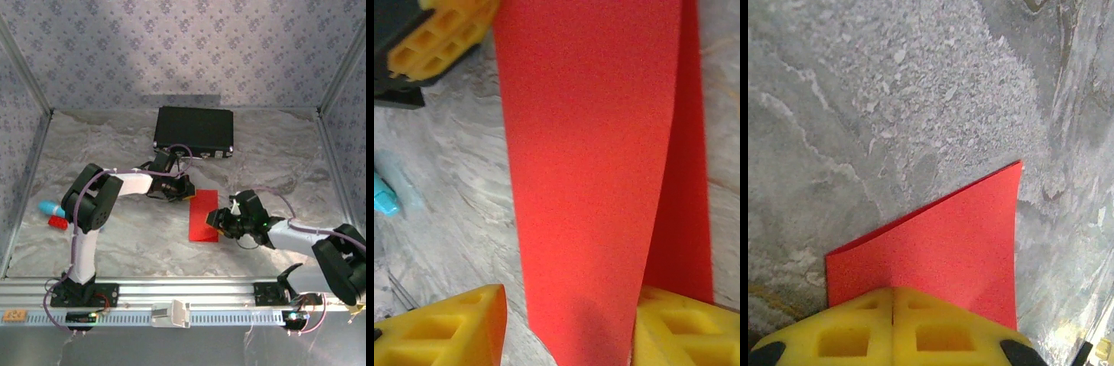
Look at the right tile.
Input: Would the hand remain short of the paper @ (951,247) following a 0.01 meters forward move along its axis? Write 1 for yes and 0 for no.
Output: 1
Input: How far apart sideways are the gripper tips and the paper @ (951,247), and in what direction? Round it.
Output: I'd say 2 centimeters to the right.
